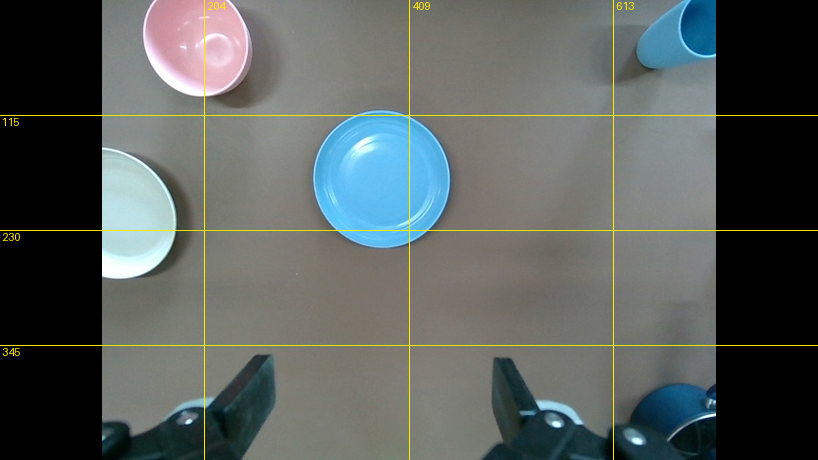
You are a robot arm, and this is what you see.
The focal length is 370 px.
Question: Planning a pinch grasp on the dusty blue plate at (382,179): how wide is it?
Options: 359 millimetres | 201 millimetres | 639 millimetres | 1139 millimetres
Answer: 201 millimetres

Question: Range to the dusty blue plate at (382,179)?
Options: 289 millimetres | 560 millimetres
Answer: 560 millimetres

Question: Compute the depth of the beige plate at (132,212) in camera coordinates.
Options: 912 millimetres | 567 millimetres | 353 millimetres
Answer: 567 millimetres

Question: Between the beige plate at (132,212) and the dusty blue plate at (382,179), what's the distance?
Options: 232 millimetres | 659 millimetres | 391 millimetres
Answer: 391 millimetres

